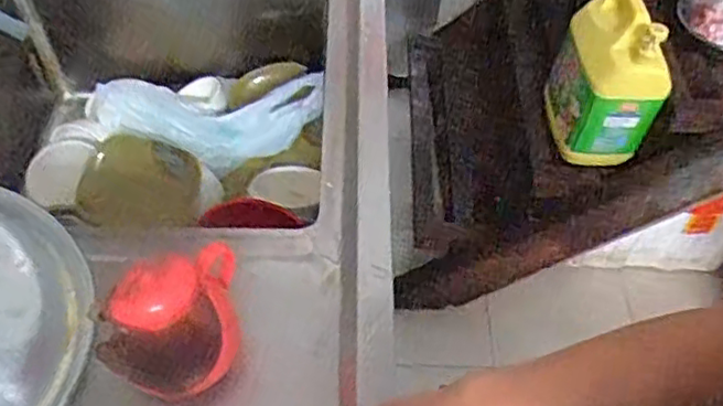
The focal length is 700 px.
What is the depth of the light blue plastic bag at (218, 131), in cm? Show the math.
Opposite edges: (84, 110), (324, 101)
Actual size: about 34.9 cm
Size in the image = sqrt((324 - 84)^2 + (110 - 101)^2) = 240 px
Distance from the camera = focal length * actual size / size in the image = 700 * 34.9 / 240 = 101.8 cm
